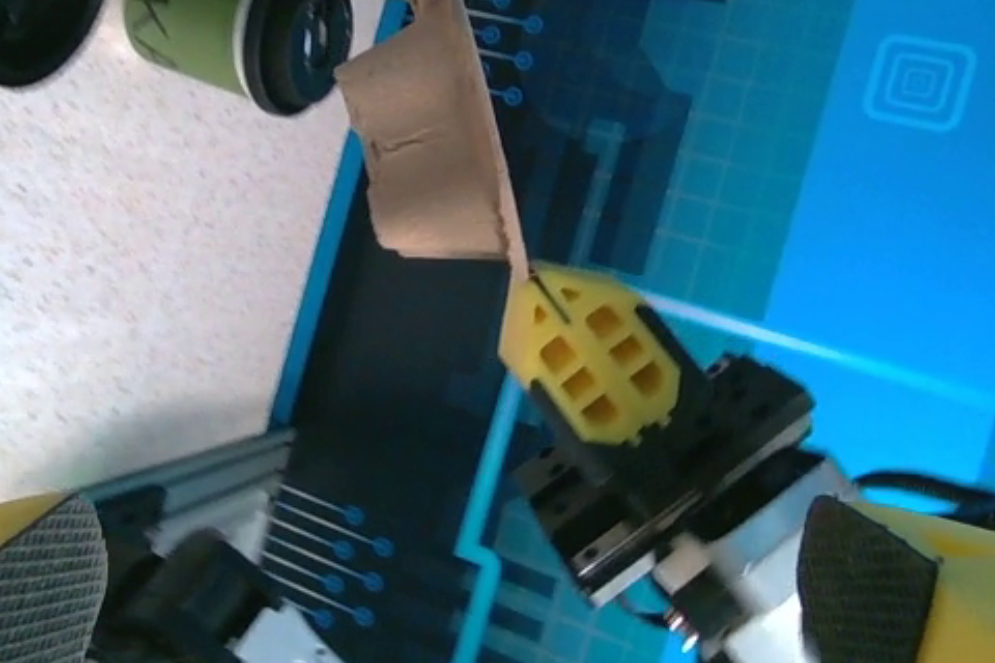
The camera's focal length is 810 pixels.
**Question:** For the slowest grab of the dark lid at (299,25), should the gripper parked at the left or right edge of the picture be used?
**Answer:** right

**Question:** From the camera's view, if the gripper moved a little leftward, would the space between it and the dark lid at (299,25) get larger or smaller?
**Answer:** smaller

